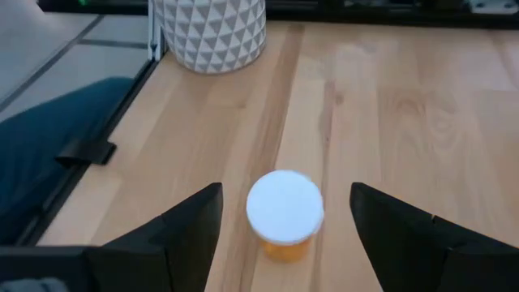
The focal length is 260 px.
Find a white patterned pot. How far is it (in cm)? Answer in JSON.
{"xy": [209, 32], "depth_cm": 27.7}
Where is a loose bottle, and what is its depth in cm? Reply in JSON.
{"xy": [283, 215], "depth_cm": 14.8}
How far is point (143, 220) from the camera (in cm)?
22.3
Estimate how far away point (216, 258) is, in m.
0.200
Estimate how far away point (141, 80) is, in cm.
33.3
